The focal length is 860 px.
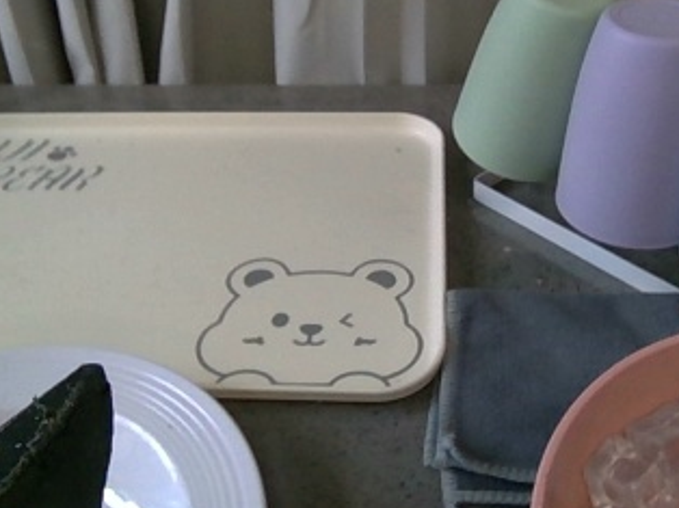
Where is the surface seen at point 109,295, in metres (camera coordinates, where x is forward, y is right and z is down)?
(0.490, -0.127, 0.022)

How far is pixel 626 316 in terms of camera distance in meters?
0.423

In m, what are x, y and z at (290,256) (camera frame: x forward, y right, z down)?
(0.507, -0.028, 0.001)

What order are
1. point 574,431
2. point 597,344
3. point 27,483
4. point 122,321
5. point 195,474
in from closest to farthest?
point 27,483
point 574,431
point 195,474
point 597,344
point 122,321

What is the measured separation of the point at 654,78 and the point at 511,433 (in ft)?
0.545

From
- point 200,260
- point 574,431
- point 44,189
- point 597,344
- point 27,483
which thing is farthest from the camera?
point 44,189

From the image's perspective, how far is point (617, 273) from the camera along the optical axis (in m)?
0.463

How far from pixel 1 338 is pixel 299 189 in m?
0.202

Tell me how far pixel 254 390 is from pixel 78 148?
0.967 feet

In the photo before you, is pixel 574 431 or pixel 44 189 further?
pixel 44 189

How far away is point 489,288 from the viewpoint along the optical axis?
1.541 ft

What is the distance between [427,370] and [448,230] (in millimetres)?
127

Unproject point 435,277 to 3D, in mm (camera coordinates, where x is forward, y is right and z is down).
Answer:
(479, 54, 13)

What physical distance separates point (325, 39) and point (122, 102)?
170mm

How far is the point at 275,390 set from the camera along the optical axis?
0.415 m

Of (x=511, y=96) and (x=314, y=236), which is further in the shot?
(x=314, y=236)

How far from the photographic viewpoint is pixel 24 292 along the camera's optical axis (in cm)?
49.6

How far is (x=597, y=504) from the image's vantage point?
280 mm

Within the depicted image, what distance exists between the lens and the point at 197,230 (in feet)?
1.761

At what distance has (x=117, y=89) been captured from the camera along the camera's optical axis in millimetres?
702

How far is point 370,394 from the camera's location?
0.409 metres

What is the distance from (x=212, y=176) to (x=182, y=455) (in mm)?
266
